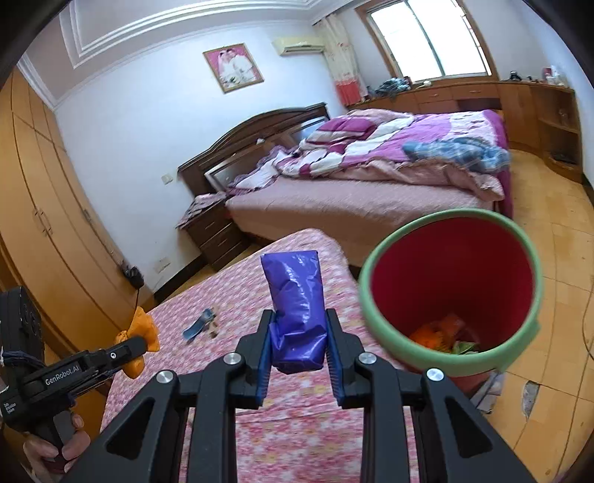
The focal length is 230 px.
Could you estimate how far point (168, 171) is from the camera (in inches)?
71.76

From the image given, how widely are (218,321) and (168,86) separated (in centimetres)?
251.7

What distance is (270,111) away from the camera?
2.226m

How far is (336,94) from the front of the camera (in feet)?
9.065

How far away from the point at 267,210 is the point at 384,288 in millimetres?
1117

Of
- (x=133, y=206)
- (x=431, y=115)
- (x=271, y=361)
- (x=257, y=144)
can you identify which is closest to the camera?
(x=271, y=361)

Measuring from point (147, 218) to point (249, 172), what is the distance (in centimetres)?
110.7

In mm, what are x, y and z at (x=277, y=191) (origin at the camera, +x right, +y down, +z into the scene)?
(-133, -444, 1462)

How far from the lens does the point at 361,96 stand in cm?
266.5

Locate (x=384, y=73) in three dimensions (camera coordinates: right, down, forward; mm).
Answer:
(1276, -2710, 2345)

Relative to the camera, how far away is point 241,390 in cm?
6.9

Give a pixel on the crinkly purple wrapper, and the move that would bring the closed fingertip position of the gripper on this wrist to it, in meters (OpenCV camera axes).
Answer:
(299, 320), offset (0.000, -0.008, -0.025)

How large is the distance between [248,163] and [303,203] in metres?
1.399

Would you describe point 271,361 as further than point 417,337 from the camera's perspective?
No

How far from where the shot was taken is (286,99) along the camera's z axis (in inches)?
92.68

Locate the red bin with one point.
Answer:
(375, 297)

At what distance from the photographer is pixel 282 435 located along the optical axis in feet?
0.575

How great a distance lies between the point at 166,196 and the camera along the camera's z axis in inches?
73.52

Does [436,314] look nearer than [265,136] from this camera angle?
Yes
